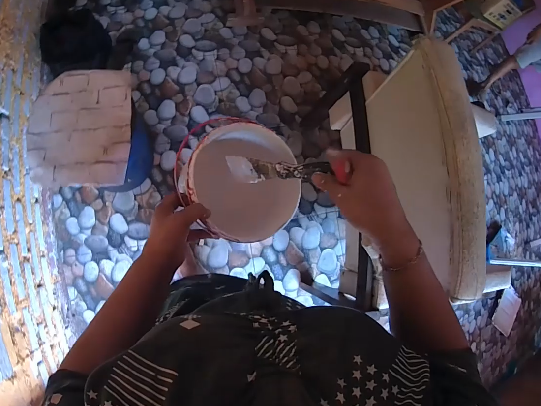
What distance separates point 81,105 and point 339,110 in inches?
31.18

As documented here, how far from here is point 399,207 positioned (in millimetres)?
306

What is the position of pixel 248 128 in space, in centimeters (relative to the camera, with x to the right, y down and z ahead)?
(-3.2, -11.4, 45.5)

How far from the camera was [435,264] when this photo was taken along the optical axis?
0.498 meters

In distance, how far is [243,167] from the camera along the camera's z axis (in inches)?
18.66

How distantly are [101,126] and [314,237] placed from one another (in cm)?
91.2

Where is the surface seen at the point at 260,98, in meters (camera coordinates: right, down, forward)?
(-0.031, -0.438, 1.230)

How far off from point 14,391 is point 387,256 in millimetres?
879

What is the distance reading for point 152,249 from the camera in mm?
362

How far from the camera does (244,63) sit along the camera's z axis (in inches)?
48.42

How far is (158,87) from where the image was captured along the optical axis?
3.675 feet

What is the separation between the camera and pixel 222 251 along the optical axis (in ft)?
3.798

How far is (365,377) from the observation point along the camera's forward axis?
0.207 m

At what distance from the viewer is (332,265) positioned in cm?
125.3

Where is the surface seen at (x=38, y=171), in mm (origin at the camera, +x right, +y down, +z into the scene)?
(-562, -84, 582)
